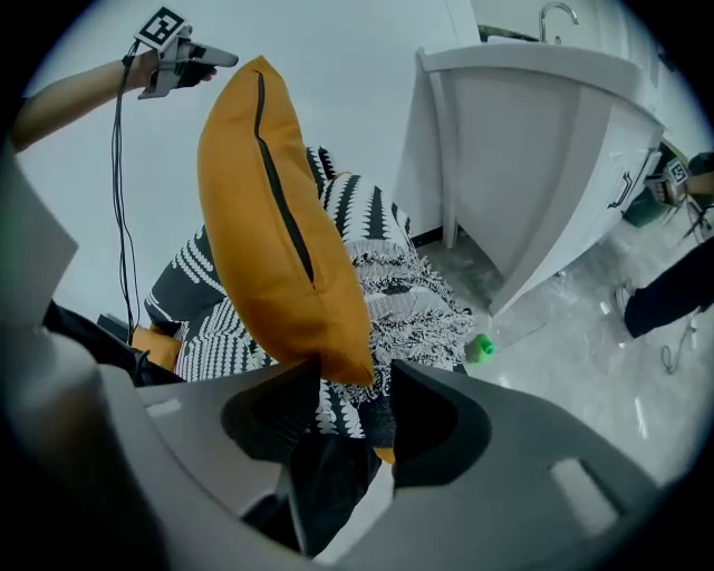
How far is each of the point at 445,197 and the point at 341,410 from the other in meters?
0.801

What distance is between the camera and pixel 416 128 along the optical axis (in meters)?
0.421

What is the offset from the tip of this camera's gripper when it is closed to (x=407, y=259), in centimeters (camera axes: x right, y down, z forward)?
(7.6, -8.0, 11.7)

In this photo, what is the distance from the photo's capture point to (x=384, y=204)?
1.118ft

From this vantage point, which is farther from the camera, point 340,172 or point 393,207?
point 340,172

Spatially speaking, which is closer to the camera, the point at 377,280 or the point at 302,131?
the point at 377,280

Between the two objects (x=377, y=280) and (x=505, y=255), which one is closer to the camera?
(x=377, y=280)

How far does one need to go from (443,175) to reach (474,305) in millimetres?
542

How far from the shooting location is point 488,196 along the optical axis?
409 millimetres

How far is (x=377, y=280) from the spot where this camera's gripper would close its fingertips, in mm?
116

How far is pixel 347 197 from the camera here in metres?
0.330

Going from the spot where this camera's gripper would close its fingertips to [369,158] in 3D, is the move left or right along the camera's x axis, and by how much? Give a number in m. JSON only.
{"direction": "right", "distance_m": 0.049}

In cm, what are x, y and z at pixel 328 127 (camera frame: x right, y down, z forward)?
(-8.2, -44.0, 39.1)

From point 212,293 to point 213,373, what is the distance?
35.9 cm

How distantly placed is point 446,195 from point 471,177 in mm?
168

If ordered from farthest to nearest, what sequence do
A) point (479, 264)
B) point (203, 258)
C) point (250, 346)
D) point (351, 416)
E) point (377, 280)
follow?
1. point (479, 264)
2. point (203, 258)
3. point (250, 346)
4. point (351, 416)
5. point (377, 280)

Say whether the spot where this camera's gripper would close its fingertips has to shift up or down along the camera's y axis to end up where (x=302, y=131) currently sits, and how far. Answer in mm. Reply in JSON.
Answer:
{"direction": "up", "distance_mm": 480}

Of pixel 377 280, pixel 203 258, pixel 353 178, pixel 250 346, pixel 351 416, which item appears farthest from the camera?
pixel 203 258

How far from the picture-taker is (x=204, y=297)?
24.76 inches

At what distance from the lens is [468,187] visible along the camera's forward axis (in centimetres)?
48.2

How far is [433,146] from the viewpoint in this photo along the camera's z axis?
473mm

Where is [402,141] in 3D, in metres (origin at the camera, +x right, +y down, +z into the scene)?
(0.147, -0.449, 0.452)

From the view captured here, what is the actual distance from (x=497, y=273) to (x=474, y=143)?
559 millimetres

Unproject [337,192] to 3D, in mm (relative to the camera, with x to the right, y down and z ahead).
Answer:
(-44, -196, 358)

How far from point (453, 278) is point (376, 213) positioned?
612 millimetres

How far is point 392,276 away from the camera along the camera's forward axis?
0.680ft

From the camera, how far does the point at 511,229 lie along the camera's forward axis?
0.373 m
